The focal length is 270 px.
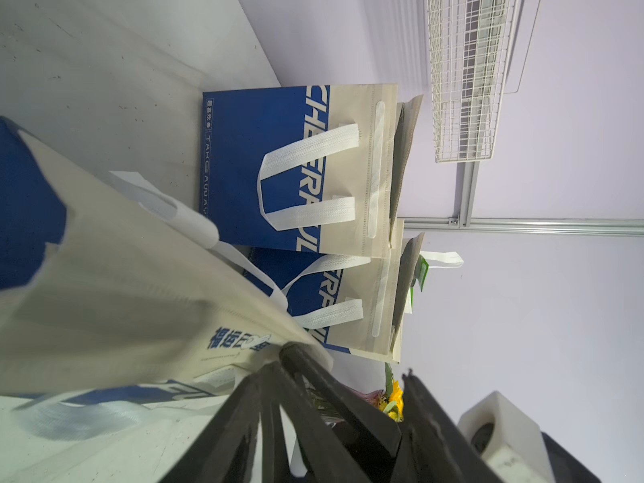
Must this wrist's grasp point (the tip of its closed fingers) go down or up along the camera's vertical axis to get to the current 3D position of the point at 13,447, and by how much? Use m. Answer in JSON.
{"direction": "down", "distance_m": 0.116}

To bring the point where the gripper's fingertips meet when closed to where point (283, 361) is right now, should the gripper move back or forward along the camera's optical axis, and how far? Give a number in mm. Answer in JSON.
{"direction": "forward", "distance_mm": 67}

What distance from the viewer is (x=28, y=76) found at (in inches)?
9.47

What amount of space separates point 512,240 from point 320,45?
713mm

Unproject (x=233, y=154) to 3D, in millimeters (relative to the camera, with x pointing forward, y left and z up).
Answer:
(367, 117, 109)

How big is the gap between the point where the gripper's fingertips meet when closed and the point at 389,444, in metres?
0.08

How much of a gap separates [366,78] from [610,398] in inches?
32.47

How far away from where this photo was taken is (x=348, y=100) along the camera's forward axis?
328 millimetres

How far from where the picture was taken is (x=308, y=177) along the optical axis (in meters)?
0.34

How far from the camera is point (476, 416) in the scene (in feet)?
0.43

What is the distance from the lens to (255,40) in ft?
1.61

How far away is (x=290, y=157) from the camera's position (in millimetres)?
329

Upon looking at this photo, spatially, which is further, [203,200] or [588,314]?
[588,314]

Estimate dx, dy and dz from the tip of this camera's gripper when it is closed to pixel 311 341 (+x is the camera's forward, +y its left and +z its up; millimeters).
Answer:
(80, 11, -11)

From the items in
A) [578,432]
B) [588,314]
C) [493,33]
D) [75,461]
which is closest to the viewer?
[75,461]

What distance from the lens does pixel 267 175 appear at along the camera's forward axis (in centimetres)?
34.7

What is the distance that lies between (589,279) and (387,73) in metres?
0.70

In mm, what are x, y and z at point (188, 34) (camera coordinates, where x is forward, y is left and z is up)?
(373, 180, 263)

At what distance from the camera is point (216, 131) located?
377 mm

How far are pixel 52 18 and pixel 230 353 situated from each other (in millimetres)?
331

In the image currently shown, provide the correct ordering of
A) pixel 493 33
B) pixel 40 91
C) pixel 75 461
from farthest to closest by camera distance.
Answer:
pixel 493 33 > pixel 75 461 > pixel 40 91

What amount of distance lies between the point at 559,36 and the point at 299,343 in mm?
580

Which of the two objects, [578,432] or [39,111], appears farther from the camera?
[578,432]

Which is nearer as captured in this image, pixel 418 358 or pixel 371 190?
pixel 371 190

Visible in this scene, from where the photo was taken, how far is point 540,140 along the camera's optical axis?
1.818 feet

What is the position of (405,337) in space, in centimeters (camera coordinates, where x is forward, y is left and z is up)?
(77.1, -24.0, -25.7)

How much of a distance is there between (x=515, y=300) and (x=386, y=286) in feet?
1.80
